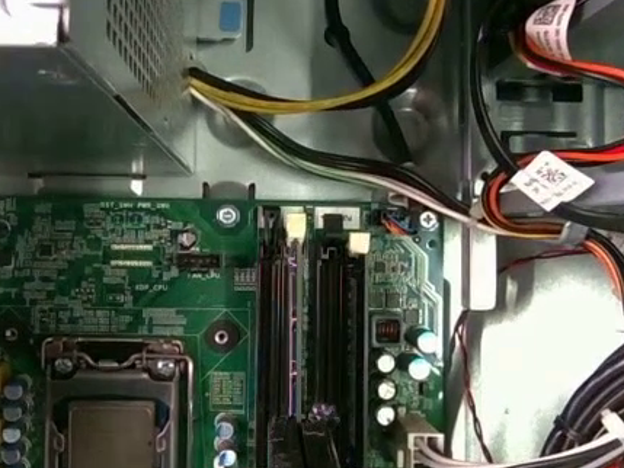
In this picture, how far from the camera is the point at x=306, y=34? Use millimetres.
About 222 mm.
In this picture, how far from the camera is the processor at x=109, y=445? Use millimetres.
About 197 mm.
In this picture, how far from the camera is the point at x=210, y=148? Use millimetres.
About 217 mm.
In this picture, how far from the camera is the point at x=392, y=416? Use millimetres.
About 202 mm.
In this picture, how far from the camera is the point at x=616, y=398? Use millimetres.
About 169 mm.
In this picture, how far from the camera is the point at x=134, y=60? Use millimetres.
About 106 mm.
